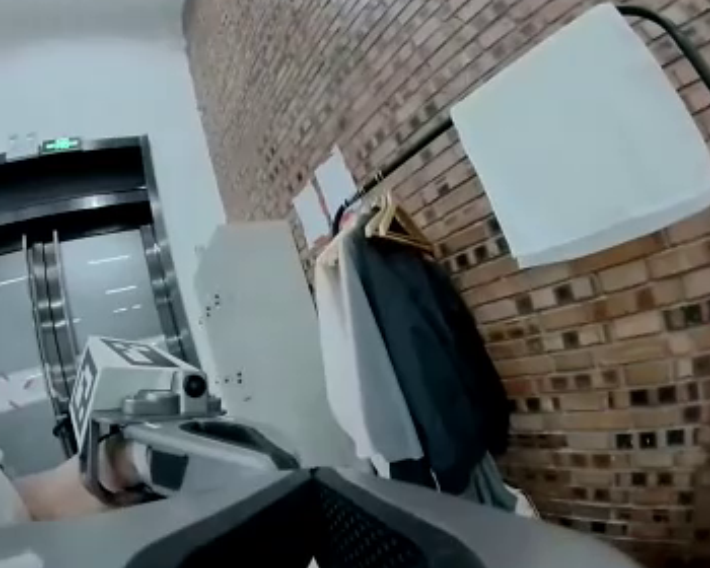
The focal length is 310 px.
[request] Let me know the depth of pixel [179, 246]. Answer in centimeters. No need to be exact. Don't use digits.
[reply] two hundred twenty-four centimetres
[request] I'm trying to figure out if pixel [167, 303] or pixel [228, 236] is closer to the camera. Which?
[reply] pixel [228, 236]
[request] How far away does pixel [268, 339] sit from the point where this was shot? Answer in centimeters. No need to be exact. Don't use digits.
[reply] one hundred forty-eight centimetres
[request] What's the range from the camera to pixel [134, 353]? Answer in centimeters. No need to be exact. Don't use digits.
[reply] twenty-one centimetres
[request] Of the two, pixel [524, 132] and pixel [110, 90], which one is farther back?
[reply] pixel [110, 90]
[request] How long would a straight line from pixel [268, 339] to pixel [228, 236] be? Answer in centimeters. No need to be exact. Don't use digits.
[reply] fifty-eight centimetres
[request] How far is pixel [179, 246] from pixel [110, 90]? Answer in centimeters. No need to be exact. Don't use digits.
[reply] one hundred eighty-five centimetres
